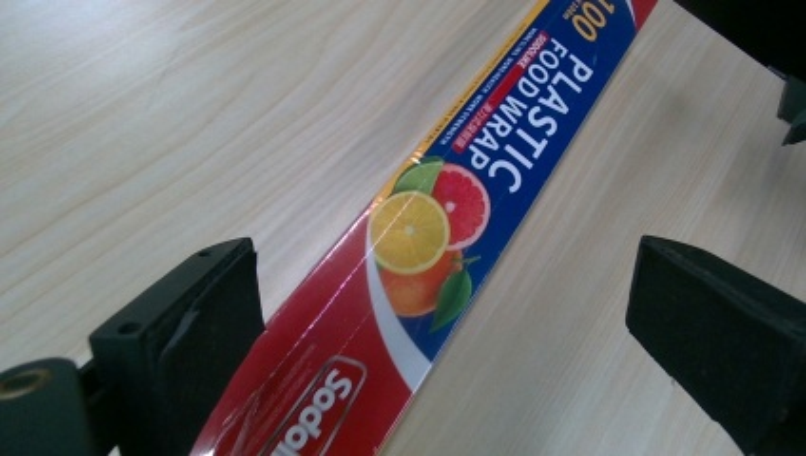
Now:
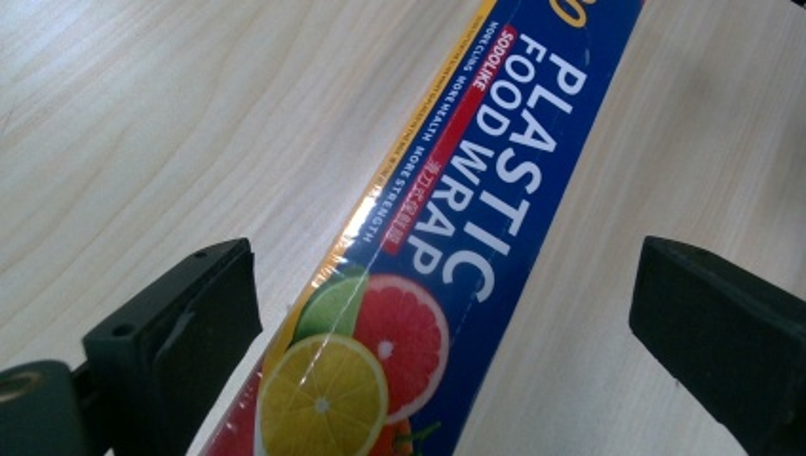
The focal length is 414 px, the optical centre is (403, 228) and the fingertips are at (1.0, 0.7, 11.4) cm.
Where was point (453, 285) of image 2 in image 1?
[495, 179]
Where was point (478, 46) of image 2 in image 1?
[522, 41]
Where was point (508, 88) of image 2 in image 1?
[540, 70]
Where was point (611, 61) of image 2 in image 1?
[610, 64]
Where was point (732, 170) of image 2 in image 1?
[698, 170]
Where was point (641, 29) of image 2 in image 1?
[637, 62]
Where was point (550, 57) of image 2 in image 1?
[569, 56]
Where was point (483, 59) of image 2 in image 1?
[525, 50]
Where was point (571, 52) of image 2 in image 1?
[584, 55]
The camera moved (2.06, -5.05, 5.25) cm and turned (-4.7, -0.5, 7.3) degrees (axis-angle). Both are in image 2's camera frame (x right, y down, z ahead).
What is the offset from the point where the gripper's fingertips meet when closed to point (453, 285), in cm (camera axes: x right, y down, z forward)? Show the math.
Same point in image 1: (495, 179)
Lens distortion: small
Without the rotation = (495, 179) rotated by (4.7, 0.5, -7.3) degrees = (491, 132)
Shift in y = 132 − 285 = -153 px
Pixels from centre = 132 − 228 = -96 px
Depth = (focal length × move down − pixels from centre × move ahead) / shift = (414 × (-5.05) − (-96) × 5.25) / (-153) = (-2090.7 − (-504)) / (-153) = -1586.7 / (-153) = 10.4 cm
Right of the camera = (x − centre x) × depth / focal length = (453 − 403) × 10.4 / 414 = 1.3 cm
Down from the camera = (y − centre y) × depth / focal length = (285 − 228) × 10.4 / 414 = 1.4 cm
Offset = (right, down, depth) − fingertips = (1.3, 1.4, 10.4) − (1.0, 0.7, 11.4) = (0.3, 0.7, -1.0) cm
Would the fingertips close on that exact spot? yes
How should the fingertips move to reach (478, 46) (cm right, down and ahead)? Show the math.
Same point in image 1: (522, 41)
Lens distortion: small
Without the rotation = (522, 41) rotated by (4.7, 0.5, -7.3) degrees = (503, -17)
Shift in y = -17 − 46 = -63 px
Pixels from centre = -17 − 228 = -245 px
Depth = (focal length × move down − pixels from centre × move ahead) / shift = (414 × (-5.05) − (-245) × 5.25) / (-63) = (-2090.7 − (-1286.25)) / (-63) = -804.45 / (-63) = 12.8 cm
Right of the camera = (x − centre x) × depth / focal length = (478 − 403) × 12.8 / 414 = 2.3 cm
Down from the camera = (y − centre y) × depth / focal length = (46 − 228) × 12.8 / 414 = -5.6 cm
Offset = (right, down, depth) − fingertips = (2.3, -5.6, 12.8) − (1.0, 0.7, 11.4) = (1.3, -6.3, 1.4) cm
Would the fingertips close on that exact spot? no
